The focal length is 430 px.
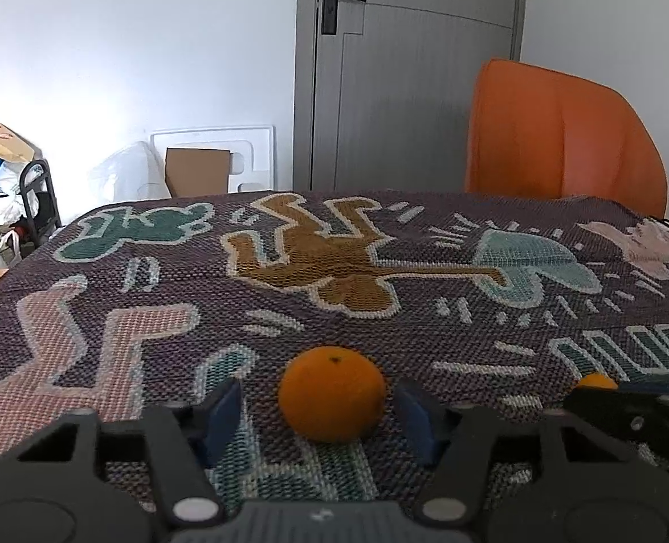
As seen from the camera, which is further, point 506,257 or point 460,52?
point 460,52

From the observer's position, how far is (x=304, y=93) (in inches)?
56.72

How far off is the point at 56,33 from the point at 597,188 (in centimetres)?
174.4

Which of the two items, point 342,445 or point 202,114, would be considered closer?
point 342,445

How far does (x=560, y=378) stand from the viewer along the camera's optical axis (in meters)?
0.198

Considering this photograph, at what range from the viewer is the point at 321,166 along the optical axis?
1595 mm

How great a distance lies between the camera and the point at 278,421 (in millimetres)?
170

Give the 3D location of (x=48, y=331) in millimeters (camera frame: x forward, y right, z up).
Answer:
(207, -168, -34)

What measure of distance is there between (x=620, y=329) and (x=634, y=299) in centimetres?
5.2

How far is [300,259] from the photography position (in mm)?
280

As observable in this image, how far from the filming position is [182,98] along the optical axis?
4.509ft

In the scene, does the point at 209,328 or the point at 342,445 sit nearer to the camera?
the point at 342,445

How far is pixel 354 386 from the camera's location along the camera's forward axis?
15.9 centimetres

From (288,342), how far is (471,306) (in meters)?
0.116

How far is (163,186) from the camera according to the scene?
138.9cm

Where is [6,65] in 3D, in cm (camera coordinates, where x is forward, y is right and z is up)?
(113.0, -126.3, 82.3)

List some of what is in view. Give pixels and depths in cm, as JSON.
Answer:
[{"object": "orange chair", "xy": [560, 131], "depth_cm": 66.9}, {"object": "patterned tablecloth", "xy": [154, 315], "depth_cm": 22.7}, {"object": "large orange", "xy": [331, 394], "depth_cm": 15.6}]

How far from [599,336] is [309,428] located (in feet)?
0.641
